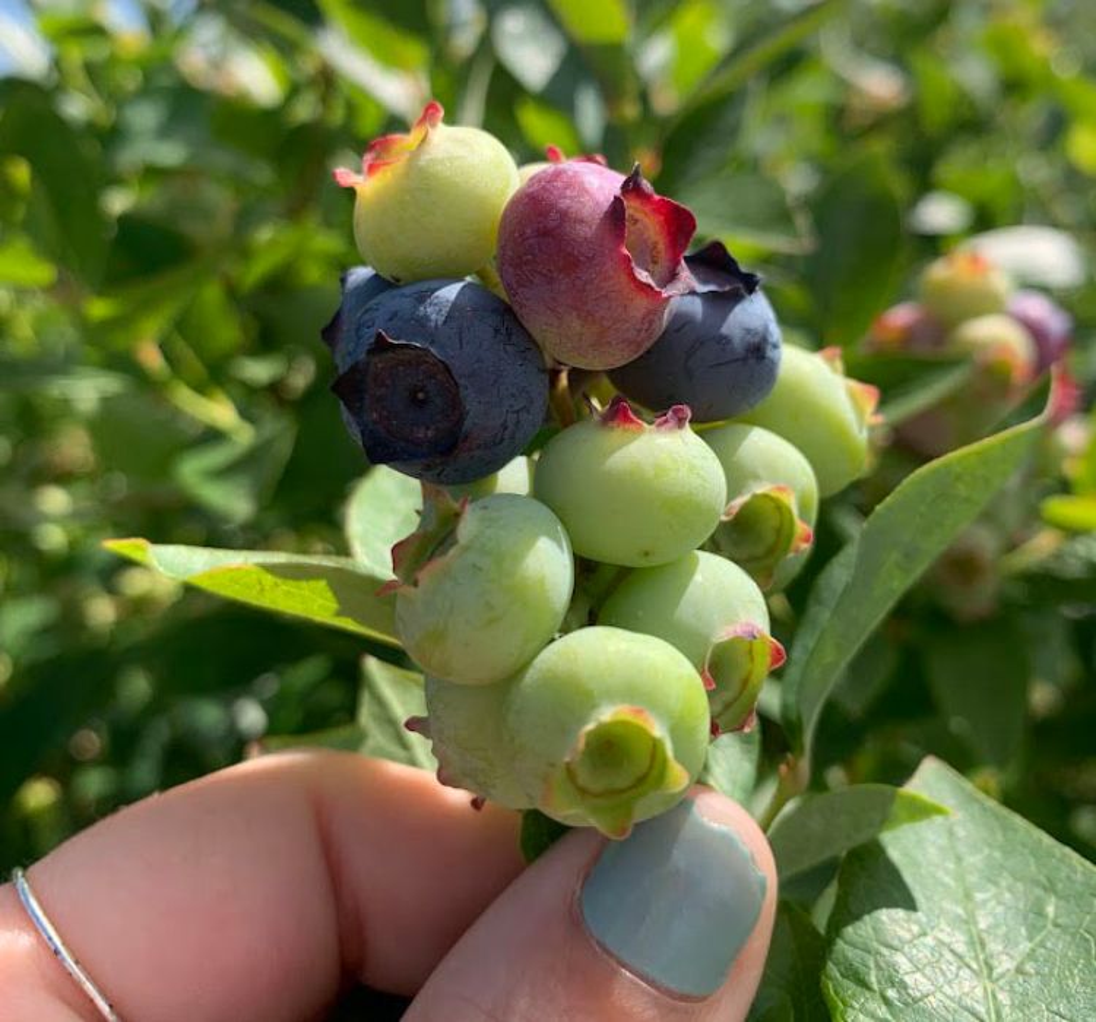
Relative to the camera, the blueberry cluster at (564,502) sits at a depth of 0.126 meters.
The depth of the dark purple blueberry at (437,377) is 0.123 meters.
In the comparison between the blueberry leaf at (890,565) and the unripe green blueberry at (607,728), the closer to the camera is the unripe green blueberry.
